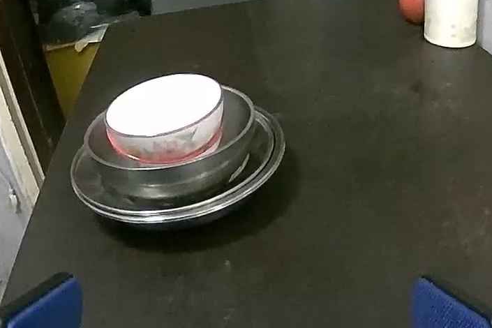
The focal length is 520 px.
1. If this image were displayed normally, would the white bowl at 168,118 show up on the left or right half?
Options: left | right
left
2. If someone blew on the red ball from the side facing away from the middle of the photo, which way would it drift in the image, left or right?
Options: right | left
left
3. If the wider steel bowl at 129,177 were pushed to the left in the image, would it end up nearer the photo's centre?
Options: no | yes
no
